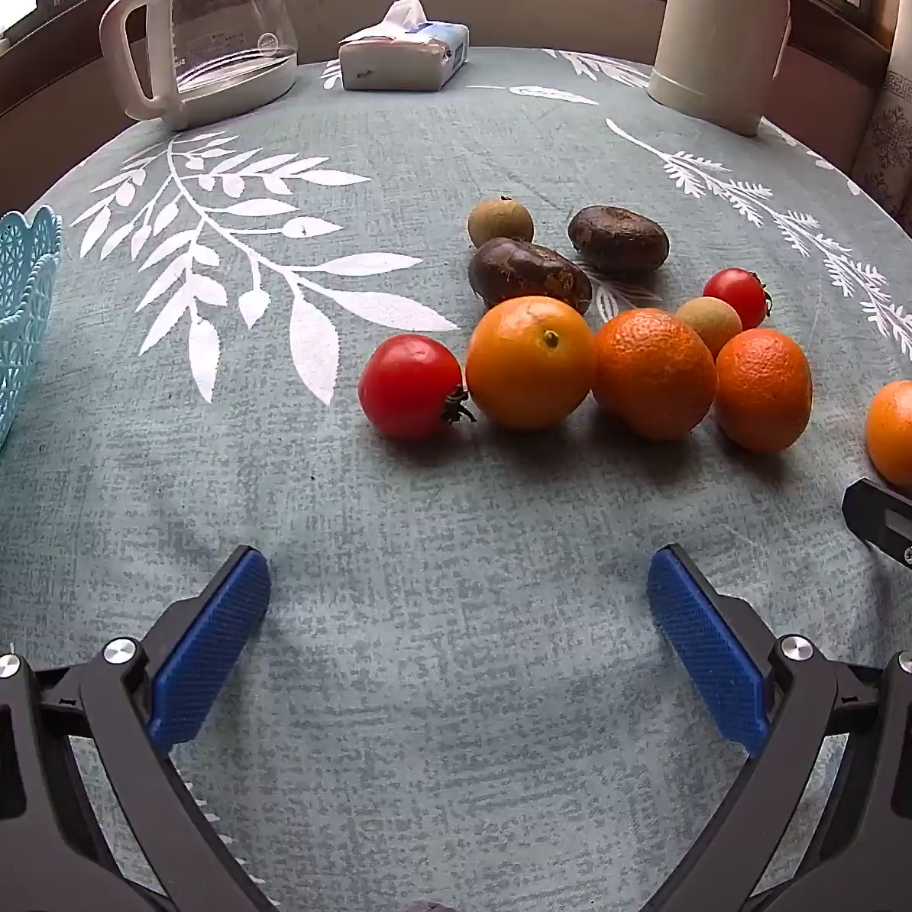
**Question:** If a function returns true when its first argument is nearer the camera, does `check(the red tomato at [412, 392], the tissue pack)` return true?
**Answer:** Yes

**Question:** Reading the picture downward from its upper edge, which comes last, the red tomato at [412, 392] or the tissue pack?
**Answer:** The red tomato

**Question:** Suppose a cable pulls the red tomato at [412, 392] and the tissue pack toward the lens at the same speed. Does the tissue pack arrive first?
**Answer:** No

